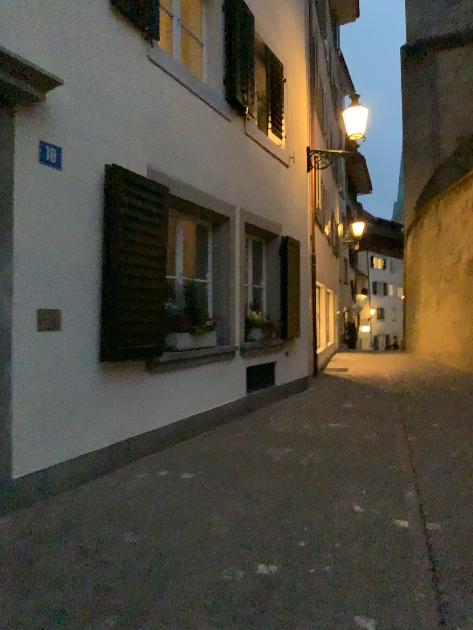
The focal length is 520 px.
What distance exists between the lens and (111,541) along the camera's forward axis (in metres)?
2.89

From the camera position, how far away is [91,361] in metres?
3.96

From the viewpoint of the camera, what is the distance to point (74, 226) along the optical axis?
148 inches

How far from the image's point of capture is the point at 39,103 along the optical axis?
11.2 feet

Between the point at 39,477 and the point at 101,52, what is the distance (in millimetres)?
3163

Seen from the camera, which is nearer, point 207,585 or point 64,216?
point 207,585

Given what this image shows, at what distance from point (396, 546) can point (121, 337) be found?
2.45m

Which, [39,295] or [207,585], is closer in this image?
[207,585]

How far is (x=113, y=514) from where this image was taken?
3.24 metres

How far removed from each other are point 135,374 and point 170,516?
1523 millimetres

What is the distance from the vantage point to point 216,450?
185 inches

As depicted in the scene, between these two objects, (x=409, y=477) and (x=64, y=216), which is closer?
(x=64, y=216)

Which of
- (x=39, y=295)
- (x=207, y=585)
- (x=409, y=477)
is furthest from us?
(x=409, y=477)

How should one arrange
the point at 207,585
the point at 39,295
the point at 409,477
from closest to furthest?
the point at 207,585 < the point at 39,295 < the point at 409,477

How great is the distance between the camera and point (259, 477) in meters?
4.05

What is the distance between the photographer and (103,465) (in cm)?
402

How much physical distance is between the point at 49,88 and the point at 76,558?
2.83m

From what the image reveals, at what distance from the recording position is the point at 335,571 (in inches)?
106

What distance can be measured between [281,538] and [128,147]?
3183 mm

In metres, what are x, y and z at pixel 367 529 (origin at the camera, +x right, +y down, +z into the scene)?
(0.81, 1.36, 3.21)

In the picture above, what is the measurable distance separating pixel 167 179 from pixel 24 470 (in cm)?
282

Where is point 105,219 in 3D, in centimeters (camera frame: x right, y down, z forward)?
(-100, -69, 407)

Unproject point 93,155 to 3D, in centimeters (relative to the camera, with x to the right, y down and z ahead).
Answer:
(-107, -115, 394)
